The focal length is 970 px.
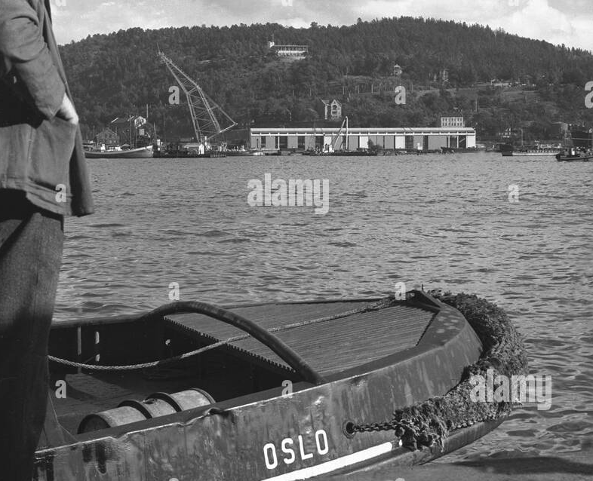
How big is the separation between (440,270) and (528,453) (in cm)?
1670

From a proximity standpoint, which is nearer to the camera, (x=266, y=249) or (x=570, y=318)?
(x=570, y=318)

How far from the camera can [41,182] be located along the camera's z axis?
3.12 metres

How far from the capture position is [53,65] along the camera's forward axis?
3.09m

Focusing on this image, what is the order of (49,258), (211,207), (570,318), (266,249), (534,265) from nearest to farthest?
(49,258) < (570,318) < (534,265) < (266,249) < (211,207)

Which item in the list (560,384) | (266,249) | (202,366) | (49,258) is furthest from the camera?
(266,249)

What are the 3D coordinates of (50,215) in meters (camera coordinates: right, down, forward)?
(-0.81, -0.08, 3.22)

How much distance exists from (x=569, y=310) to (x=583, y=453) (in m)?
15.0

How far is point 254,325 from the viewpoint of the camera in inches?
284

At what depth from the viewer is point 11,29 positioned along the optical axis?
294 cm

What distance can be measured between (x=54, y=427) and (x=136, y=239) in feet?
108

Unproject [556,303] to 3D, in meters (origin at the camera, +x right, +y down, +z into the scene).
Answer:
(5.49, 1.33, 20.67)

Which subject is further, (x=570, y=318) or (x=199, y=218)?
(x=199, y=218)

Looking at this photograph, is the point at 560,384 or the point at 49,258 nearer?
the point at 49,258

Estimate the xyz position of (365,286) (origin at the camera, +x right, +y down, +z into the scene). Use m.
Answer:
(1.68, 1.13, 23.72)

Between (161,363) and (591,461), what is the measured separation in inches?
159

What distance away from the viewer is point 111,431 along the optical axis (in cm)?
621

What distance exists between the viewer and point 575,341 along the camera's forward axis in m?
16.6

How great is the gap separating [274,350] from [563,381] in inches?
304

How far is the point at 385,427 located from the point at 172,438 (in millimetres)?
1977

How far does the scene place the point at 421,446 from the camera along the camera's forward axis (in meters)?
8.28

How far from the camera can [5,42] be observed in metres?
2.93

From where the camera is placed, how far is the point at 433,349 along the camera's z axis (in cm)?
891
